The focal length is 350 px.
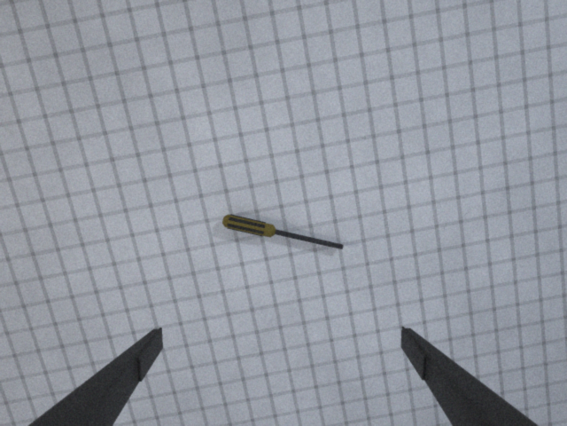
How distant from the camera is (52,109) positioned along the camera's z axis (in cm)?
29.7

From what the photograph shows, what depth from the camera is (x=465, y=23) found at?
296 mm

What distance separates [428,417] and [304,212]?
0.246m

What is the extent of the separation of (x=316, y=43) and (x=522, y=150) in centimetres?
20.6

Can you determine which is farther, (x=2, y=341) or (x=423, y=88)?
(x=2, y=341)

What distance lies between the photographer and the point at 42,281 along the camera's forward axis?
320 mm

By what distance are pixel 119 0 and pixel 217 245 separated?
0.219 metres

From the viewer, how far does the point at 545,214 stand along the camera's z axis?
0.324m

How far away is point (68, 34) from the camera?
0.945 feet

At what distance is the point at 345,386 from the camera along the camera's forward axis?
34.6cm

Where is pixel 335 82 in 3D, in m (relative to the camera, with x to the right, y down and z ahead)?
(0.045, -0.112, 0.300)

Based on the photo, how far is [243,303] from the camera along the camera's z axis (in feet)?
1.080

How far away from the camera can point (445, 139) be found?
0.311 metres

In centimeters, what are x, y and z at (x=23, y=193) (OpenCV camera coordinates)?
(-22.9, -1.7, 30.7)

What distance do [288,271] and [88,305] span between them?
189 millimetres

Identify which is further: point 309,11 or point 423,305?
point 423,305
